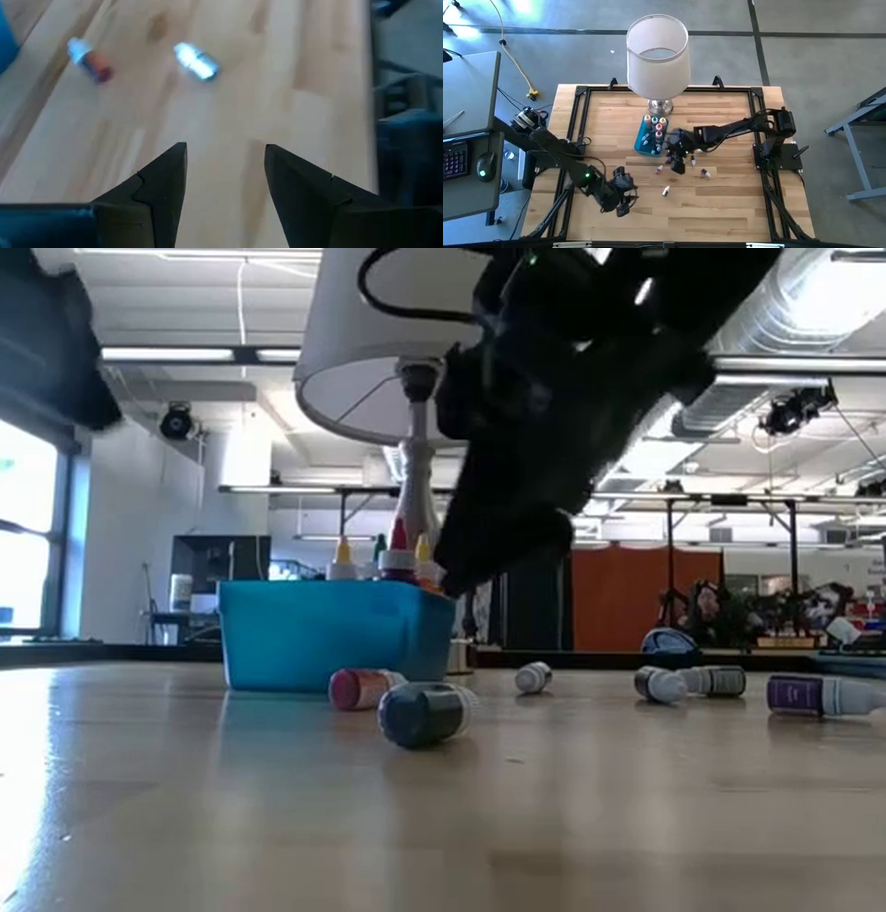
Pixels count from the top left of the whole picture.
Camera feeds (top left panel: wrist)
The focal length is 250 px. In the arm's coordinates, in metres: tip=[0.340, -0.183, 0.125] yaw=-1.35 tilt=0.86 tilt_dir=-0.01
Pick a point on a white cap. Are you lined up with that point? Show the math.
White cap: at (79, 49)
Where the gripper would land if lowered straight down: (184, 196)
Gap right in the picture ≈ -0.108 m
Gap up in the picture ≈ 0.123 m
Picture right, in the arm's axes = (cos(yaw), sin(yaw)) = (cos(-1.35), sin(-1.35)) = (0.219, -0.976)
Picture up, in the arm's axes = (-sin(yaw), cos(yaw)) = (0.976, 0.219)
Move = gap right * picture right + gap up * picture up = -0.108 * (0.219, -0.976) + 0.123 * (0.976, 0.219) = (0.096, 0.132) m
Target = tip + move = (0.340, -0.183) + (0.096, 0.132) = (0.436, -0.051) m
Length of the move = sqrt(0.096^2 + 0.132^2) = 0.163 m
Lined up (within 0.02 m)? 0.163 >= 0.02, so no
